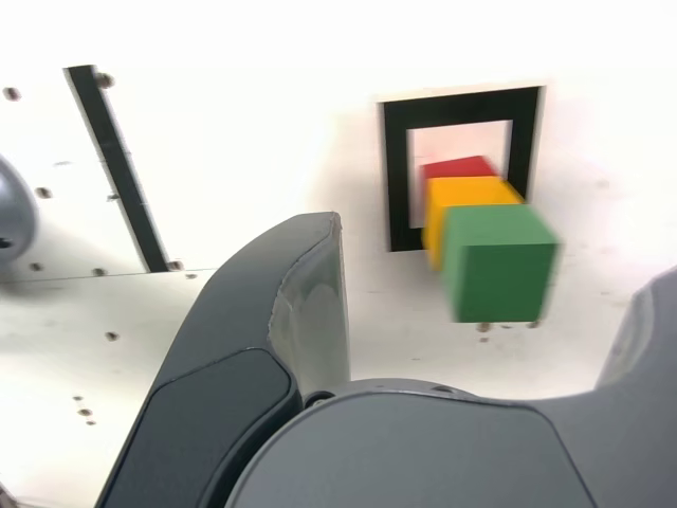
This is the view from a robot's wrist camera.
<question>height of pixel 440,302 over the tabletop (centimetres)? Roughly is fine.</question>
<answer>0 centimetres</answer>
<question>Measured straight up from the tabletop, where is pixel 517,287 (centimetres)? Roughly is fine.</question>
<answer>12 centimetres</answer>
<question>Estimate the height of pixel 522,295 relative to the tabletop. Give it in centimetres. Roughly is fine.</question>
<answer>12 centimetres</answer>
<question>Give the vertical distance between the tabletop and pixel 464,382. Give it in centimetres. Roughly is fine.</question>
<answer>0 centimetres</answer>
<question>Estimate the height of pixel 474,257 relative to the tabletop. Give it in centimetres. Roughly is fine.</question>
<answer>12 centimetres</answer>
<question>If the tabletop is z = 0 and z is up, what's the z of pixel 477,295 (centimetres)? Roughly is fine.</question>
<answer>12 centimetres</answer>
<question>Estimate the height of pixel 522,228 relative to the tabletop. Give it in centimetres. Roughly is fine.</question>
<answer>11 centimetres</answer>
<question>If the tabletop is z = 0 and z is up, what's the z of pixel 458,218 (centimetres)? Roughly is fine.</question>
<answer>9 centimetres</answer>
